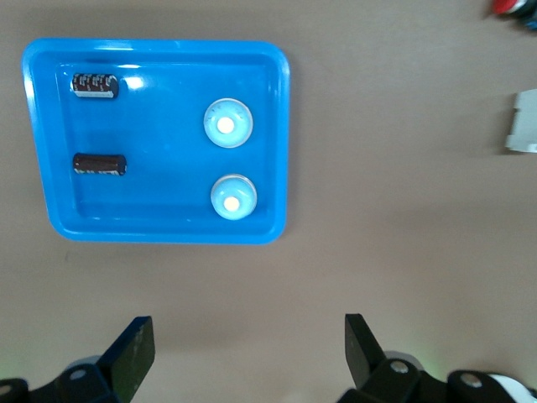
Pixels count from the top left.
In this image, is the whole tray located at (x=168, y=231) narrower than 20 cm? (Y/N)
N
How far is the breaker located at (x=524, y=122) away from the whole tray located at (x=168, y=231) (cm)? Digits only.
50.0
